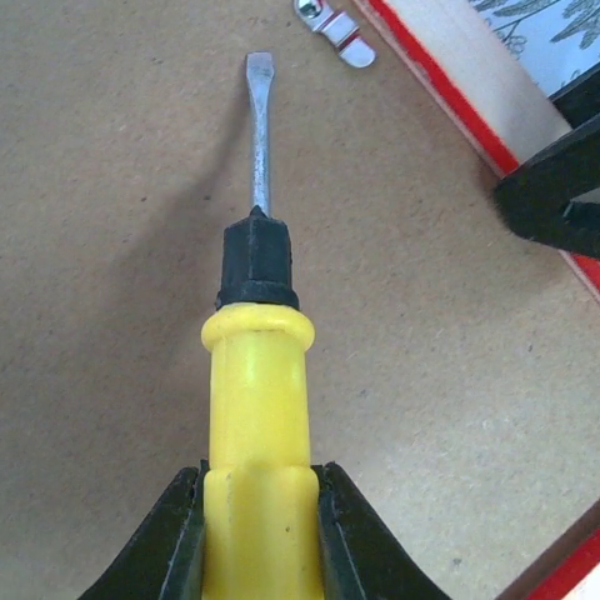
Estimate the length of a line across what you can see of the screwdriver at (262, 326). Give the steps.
Actual span ≈ 1.8 cm
Opposite edges: (204, 326), (311, 326)
Apparent span = 311 - 204 = 107 px
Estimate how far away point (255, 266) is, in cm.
9.5
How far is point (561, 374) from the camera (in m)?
0.134
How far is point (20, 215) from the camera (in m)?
0.120
